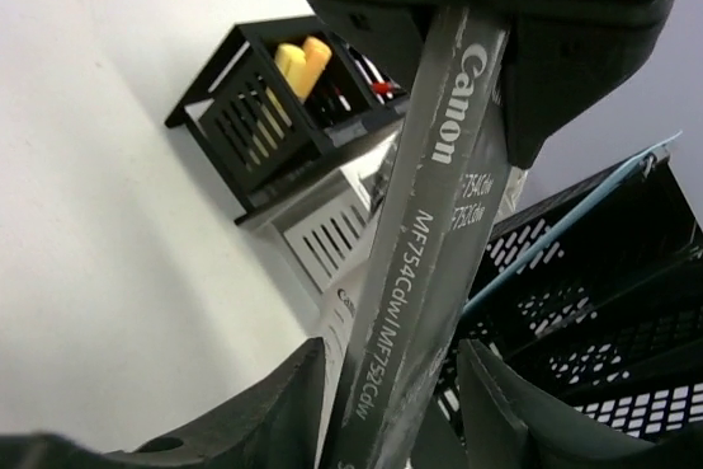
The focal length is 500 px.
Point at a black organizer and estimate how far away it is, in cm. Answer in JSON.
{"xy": [268, 148], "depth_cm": 38.9}
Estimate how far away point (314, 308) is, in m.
0.466
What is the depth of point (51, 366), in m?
0.305
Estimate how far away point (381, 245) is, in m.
0.099
